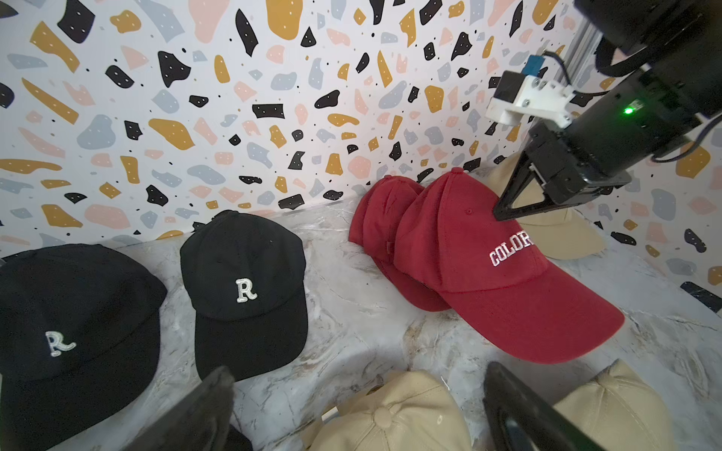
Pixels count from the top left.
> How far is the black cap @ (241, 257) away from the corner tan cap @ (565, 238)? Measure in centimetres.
59.9 centimetres.
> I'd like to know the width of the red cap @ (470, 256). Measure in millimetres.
111 millimetres.
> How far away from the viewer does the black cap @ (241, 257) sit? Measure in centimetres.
36.3 centimetres.
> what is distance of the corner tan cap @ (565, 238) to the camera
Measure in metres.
0.502 metres.
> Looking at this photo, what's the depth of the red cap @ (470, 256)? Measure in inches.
11.5 inches.
